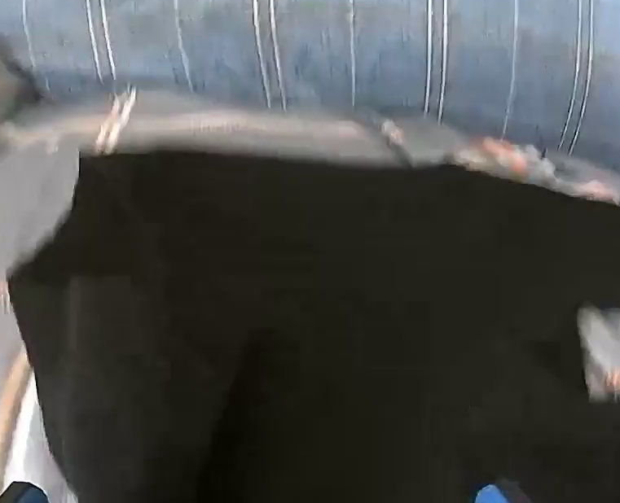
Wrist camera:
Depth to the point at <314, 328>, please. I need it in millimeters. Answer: 250 millimeters or so.
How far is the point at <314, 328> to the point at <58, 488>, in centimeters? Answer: Roughly 14.4 centimeters in a straight line.
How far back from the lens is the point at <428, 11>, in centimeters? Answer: Roughly 44.8 centimeters from the viewpoint.
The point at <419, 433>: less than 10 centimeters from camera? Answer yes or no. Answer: No
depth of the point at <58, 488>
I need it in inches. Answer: Approximately 6.8 inches.
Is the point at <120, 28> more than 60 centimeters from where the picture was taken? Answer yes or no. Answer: No
